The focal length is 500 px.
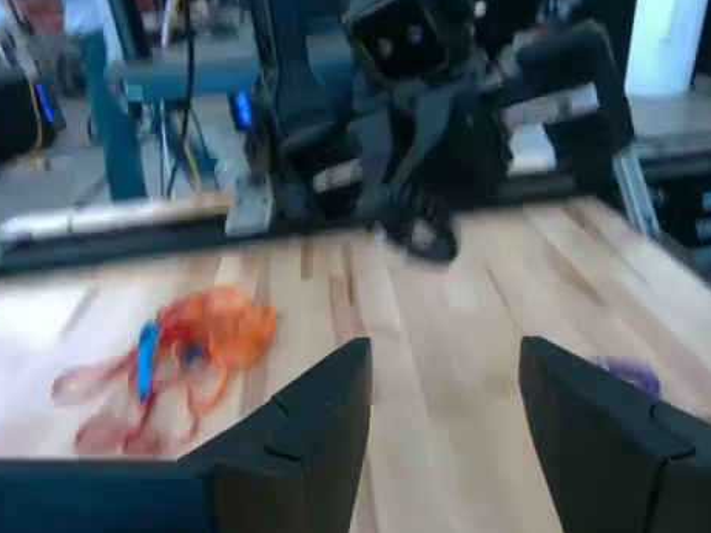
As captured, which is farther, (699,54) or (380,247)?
(699,54)

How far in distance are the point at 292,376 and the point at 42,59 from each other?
6015 mm

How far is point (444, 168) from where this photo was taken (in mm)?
234

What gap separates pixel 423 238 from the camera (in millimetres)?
220

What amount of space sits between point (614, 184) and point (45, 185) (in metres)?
3.95

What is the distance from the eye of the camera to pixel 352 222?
1.919ft

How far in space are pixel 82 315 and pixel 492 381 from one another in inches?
15.30

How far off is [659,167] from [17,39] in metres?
5.92

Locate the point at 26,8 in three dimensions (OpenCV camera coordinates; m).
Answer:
(-3.077, -2.436, 4.994)

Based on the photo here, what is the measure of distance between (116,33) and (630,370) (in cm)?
98.6

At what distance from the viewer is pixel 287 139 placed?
1.704 feet

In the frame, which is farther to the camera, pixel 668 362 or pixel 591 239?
pixel 591 239

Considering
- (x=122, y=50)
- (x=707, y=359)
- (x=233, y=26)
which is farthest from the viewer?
(x=233, y=26)

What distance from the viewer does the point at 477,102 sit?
0.23 metres

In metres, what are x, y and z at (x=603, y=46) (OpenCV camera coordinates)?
(0.106, -0.094, 0.202)

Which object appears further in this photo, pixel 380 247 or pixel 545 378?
pixel 380 247

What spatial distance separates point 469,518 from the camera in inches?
10.48

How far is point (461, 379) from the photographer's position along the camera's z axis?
1.170 ft

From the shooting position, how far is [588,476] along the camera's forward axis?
73 mm

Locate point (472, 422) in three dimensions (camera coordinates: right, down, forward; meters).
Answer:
(0.077, 0.103, 0.322)

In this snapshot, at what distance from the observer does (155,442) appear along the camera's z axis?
346 millimetres

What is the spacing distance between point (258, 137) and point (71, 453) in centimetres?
33.7

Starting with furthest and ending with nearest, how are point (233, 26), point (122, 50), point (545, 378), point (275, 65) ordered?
point (233, 26) > point (122, 50) > point (275, 65) > point (545, 378)
